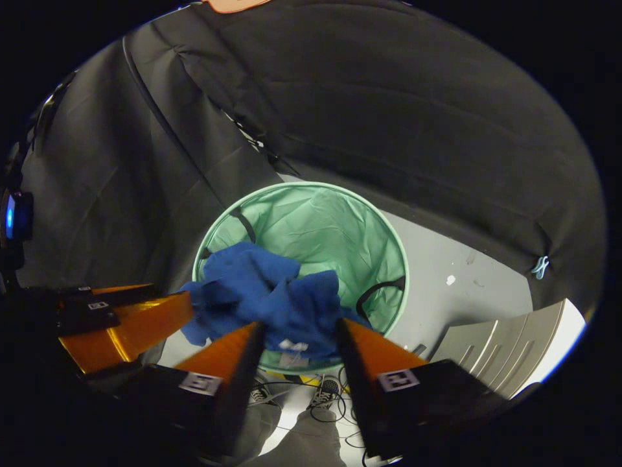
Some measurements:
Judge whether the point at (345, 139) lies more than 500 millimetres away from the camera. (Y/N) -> Y
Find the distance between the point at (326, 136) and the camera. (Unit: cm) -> About 78.0 centimetres.
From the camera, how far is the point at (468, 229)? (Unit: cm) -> 80.4 centimetres.
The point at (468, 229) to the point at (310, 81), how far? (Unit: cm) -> I get 98.4 centimetres.
